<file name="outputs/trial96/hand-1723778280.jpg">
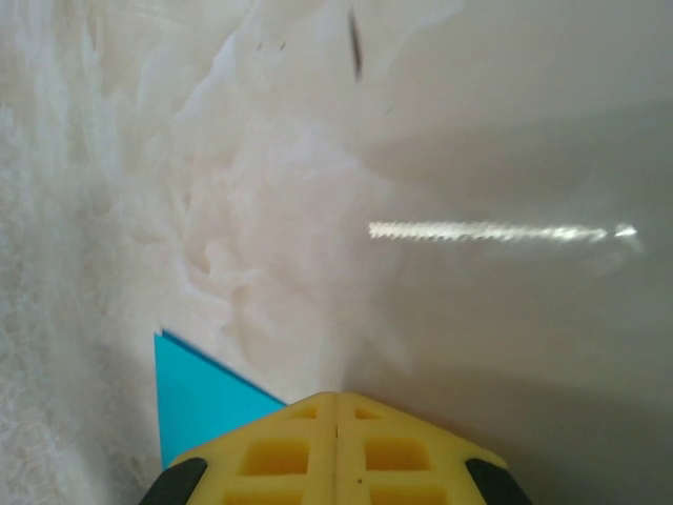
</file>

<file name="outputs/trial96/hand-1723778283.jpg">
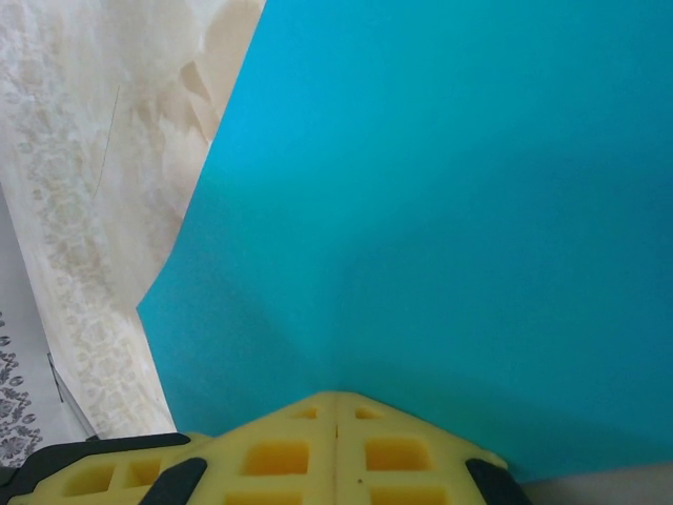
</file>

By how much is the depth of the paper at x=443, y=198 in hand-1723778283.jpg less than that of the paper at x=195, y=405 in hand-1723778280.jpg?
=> 75mm
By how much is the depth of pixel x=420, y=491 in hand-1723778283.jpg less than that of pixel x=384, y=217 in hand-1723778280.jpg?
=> 24mm
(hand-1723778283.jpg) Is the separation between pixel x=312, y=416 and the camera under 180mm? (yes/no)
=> yes
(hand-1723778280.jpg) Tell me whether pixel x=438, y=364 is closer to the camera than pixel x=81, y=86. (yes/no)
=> yes
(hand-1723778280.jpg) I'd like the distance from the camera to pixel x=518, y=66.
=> 63mm
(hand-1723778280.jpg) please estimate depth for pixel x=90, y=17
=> 151mm
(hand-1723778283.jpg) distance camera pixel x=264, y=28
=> 82mm
